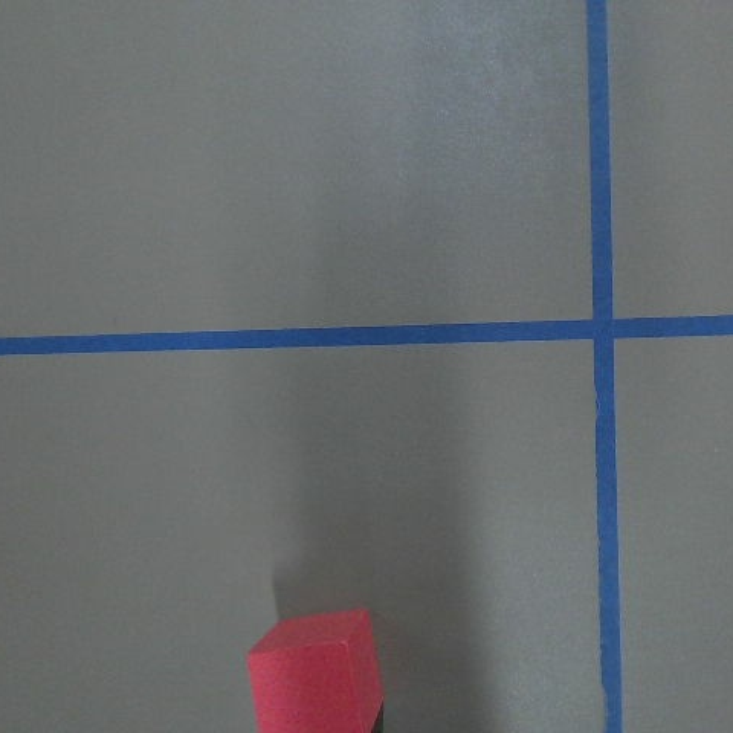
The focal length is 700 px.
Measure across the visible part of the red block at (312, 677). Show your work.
Real size ≈ 6.7 cm
Edges: (252, 688), (378, 667)
Size in the image = √((378 - 252)² + (688 - 667)²) = 128 px
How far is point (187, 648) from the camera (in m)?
0.394
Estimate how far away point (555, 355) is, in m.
0.368
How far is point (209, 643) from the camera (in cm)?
39.2
